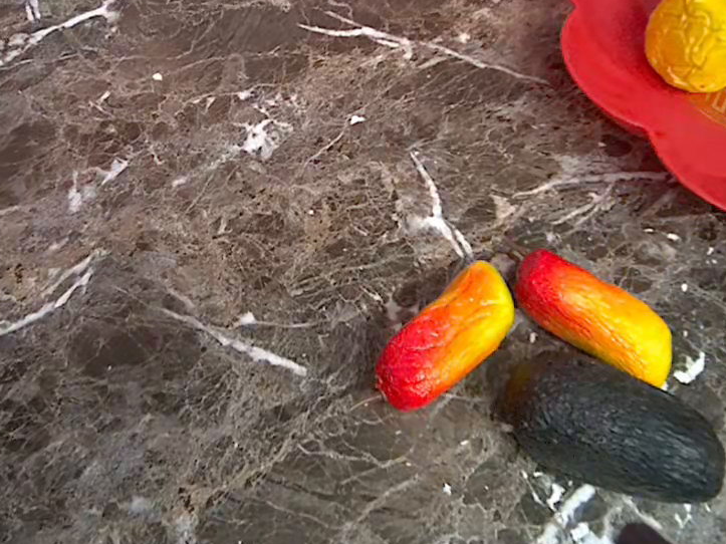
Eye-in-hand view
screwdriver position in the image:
no screwdriver visible
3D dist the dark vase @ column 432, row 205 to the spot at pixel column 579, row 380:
dark vase not found
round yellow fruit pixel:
column 712, row 24
